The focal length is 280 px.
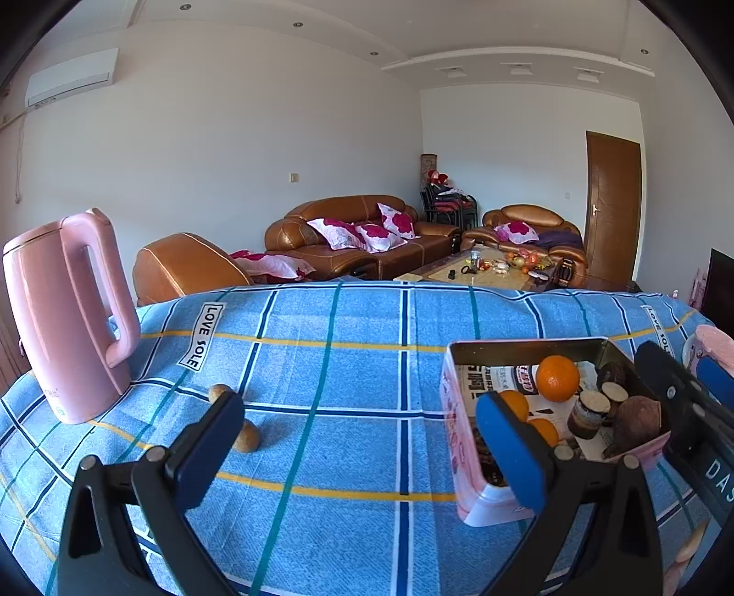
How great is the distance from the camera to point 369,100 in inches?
111.35

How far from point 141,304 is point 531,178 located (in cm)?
456.9

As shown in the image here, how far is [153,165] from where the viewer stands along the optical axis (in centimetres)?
144.6

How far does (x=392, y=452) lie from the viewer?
0.188m

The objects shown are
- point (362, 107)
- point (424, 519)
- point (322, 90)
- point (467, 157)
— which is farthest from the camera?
point (467, 157)

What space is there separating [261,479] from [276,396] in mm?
91

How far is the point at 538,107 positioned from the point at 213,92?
4.067m

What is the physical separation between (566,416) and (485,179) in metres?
4.277

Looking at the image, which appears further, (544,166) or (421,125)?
(421,125)

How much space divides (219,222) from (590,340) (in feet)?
7.915

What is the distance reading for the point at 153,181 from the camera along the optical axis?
149.2 cm

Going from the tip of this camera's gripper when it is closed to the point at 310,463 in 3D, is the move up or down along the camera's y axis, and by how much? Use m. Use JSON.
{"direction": "down", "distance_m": 0.074}

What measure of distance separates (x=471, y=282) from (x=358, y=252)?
36.17 inches

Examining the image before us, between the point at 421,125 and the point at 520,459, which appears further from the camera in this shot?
the point at 421,125

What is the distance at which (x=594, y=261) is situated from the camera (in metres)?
2.892

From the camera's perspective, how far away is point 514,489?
0.218 feet

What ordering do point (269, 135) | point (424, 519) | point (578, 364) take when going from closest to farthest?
point (424, 519) < point (578, 364) < point (269, 135)

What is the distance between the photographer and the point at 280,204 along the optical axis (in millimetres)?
2420

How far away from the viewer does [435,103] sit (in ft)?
11.410

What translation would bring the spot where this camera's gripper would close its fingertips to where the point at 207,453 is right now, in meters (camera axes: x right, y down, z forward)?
(-0.048, 0.010, -0.059)

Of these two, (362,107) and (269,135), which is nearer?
(269,135)

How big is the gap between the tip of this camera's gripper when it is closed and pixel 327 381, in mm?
139

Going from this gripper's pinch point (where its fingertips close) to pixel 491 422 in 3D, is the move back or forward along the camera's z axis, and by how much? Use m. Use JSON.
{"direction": "back", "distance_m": 0.038}

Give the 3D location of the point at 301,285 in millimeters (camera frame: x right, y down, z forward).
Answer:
(-71, -34, 341)

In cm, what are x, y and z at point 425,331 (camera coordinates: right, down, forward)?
(7.0, 1.9, 28.9)

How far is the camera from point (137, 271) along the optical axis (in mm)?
1203

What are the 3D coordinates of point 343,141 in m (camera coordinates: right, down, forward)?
(-0.171, -1.951, 2.762)
